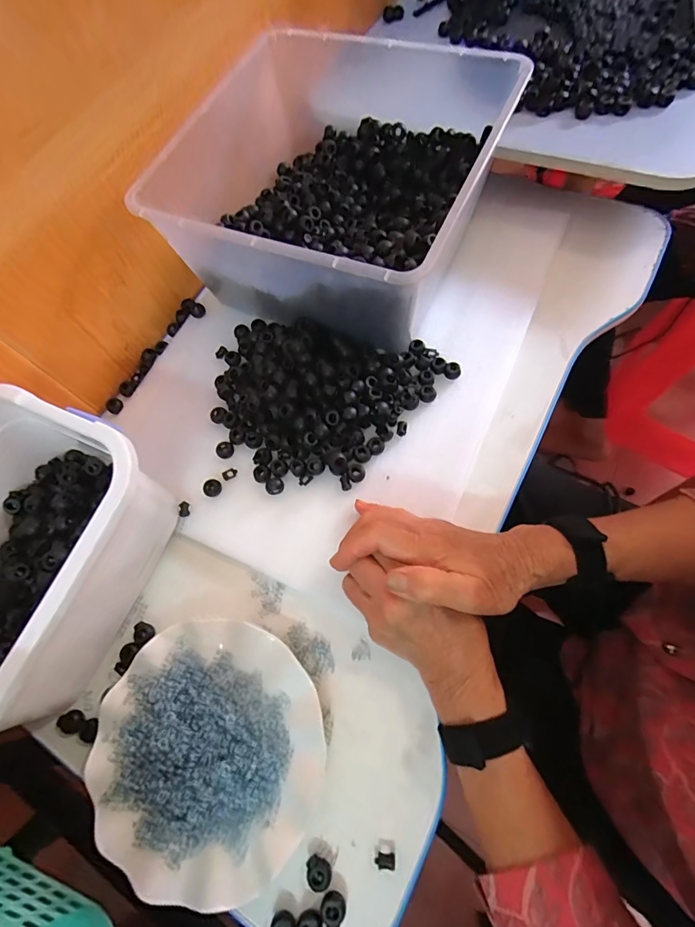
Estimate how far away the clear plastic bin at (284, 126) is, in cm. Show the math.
Endpoints: (384, 38), (266, 318)
Actual size ≈ 33.3 cm
Size in the image = sqrt((384 - 266)^2 + (318 - 38)^2) = 304 px
Focal length ≈ 430 px
Depth = focal length * actual size / size in the image = 430 * 33.3 / 304 = 47.1 cm
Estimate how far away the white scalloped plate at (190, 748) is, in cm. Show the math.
Endpoints: (205, 618), (203, 913)
Actual size ≈ 23.0 cm
Size in the image = sqrt((205 - 203)^2 + (913 - 618)^2) = 295 px
Depth = focal length * actual size / size in the image = 430 * 23.0 / 295 = 33.5 cm
